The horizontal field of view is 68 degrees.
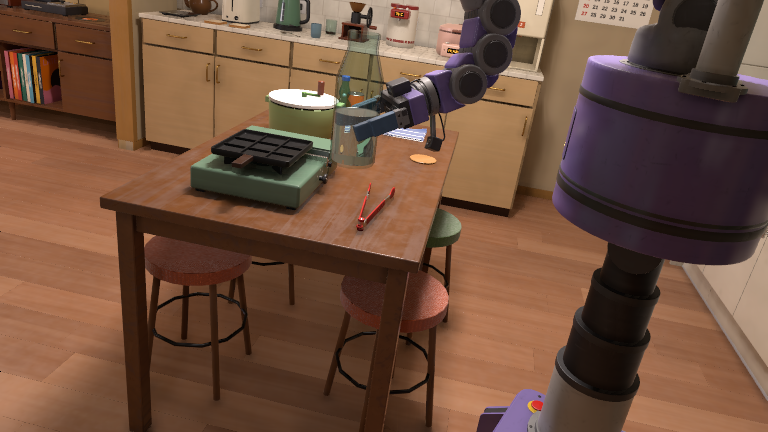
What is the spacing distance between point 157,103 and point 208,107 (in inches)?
13.54

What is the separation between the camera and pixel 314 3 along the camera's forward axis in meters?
3.692

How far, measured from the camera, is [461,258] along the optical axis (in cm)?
287.7

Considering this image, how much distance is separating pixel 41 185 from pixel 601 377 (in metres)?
3.003

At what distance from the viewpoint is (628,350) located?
3.455ft

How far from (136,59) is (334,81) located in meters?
1.289

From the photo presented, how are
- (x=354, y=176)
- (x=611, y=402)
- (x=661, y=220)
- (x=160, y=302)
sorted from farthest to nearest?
(x=160, y=302) > (x=354, y=176) > (x=611, y=402) > (x=661, y=220)

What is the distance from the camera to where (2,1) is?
3.695 m

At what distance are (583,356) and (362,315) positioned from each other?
60.7 centimetres

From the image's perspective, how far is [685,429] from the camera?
1.914 meters

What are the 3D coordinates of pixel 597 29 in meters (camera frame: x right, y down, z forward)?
(1.285, -1.123, 3.431)

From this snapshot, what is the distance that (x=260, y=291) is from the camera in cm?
235.8

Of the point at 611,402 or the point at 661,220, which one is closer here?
the point at 661,220

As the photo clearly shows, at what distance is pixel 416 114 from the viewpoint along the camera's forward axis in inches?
38.66

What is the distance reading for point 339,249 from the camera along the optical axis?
1.237m

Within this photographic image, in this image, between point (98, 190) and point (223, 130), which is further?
point (223, 130)

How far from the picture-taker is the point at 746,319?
7.381 ft

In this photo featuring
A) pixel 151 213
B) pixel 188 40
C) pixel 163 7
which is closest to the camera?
pixel 151 213

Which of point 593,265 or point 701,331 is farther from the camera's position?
point 593,265

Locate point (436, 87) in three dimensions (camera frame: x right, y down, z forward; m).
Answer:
(0.092, -0.226, 1.002)

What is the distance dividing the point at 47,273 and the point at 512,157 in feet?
7.793

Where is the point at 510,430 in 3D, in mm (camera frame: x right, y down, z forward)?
(275, 467, 1241)

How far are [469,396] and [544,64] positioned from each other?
2367 millimetres
